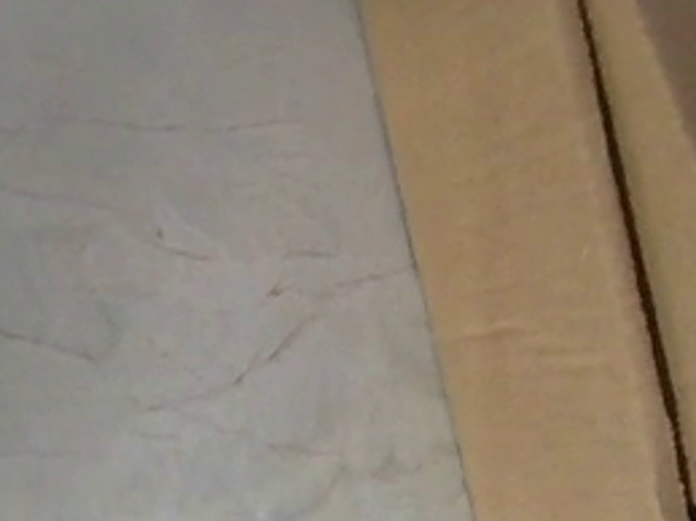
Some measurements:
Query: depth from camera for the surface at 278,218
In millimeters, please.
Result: 202 millimeters
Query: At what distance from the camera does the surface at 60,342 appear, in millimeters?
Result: 174 millimeters
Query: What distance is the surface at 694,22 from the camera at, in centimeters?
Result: 17.6 centimeters
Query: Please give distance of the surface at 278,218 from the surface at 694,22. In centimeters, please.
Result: 7.7 centimeters
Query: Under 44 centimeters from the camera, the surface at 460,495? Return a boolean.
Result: true
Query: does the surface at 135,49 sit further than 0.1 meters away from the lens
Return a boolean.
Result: true
